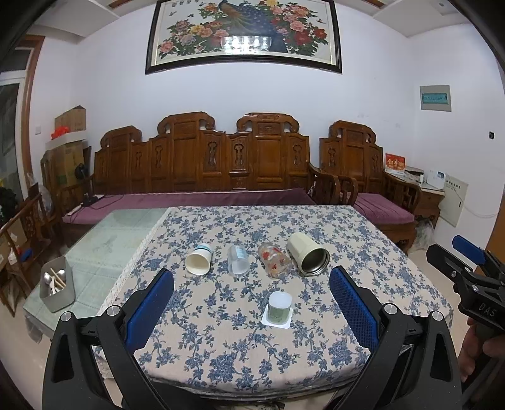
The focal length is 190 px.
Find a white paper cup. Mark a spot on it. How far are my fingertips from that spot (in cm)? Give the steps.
Where the fingertips would meet: pixel (251, 264), depth ~ 13.1 cm
White paper cup: pixel (199, 259), depth ~ 50.1 cm
Forward = object depth - fingertip depth = 50.1 - 13.1 = 37.0 cm
Right of the fingertips ~ -14.2 cm
Down from the fingertips ~ 8.8 cm
Total distance = sqrt(forward**2 + right**2 + down**2) = sqrt(37.0**2 + (-14.2)**2 + 8.8**2) = 40.6 cm
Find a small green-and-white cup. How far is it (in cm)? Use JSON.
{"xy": [278, 307], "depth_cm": 34.7}
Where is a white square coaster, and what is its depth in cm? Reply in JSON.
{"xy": [266, 321], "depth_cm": 37.7}
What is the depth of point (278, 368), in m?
0.270
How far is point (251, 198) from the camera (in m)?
1.399
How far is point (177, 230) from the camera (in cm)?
73.6
